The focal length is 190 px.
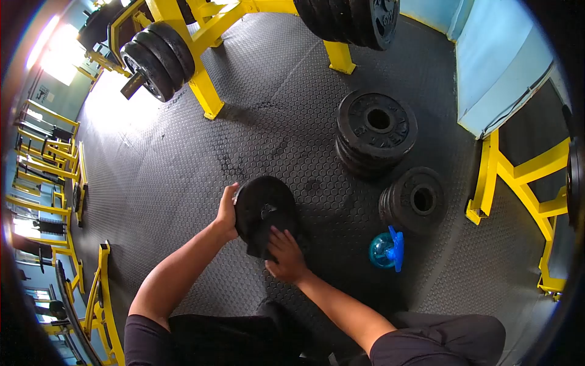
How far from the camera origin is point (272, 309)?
1.630ft

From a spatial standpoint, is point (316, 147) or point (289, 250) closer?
point (289, 250)

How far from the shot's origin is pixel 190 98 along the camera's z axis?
0.732 metres

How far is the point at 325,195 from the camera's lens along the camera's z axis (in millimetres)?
545

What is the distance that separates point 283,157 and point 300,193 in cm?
12.5

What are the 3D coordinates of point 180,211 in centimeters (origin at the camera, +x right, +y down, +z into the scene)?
(-44.5, 10.3, 63.7)

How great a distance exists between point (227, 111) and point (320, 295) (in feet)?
2.310

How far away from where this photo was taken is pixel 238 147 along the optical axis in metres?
0.630

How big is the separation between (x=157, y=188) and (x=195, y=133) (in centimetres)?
31.0

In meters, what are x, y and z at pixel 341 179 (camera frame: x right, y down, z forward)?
(0.141, -0.018, 0.543)

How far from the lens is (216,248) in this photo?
0.353 m

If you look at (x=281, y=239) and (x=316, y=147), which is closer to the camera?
(x=281, y=239)

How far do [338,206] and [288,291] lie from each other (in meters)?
0.303

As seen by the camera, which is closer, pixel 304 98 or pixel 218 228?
pixel 218 228

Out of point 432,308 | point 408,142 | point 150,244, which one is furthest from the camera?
point 150,244

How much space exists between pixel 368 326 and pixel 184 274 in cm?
36.6

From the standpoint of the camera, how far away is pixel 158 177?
2.286 ft

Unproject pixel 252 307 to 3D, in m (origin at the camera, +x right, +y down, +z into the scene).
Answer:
(-0.140, 0.410, 0.526)

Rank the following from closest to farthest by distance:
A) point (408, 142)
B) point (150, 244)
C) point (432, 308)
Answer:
point (408, 142)
point (432, 308)
point (150, 244)

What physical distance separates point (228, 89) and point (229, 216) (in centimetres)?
57.7

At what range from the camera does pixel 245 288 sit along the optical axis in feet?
1.782

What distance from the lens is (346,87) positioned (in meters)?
0.587

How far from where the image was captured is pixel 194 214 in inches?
24.38
